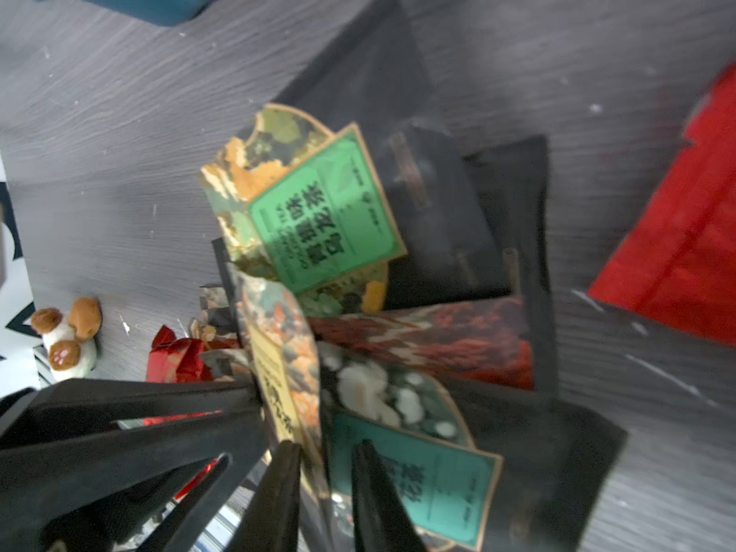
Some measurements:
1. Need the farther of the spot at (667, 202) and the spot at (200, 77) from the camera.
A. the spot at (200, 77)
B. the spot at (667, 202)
A
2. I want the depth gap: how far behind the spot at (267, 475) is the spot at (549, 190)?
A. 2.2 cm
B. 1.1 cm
A
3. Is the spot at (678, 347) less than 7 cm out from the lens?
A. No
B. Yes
A
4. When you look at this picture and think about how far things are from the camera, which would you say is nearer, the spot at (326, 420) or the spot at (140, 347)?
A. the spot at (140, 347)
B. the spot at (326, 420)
B
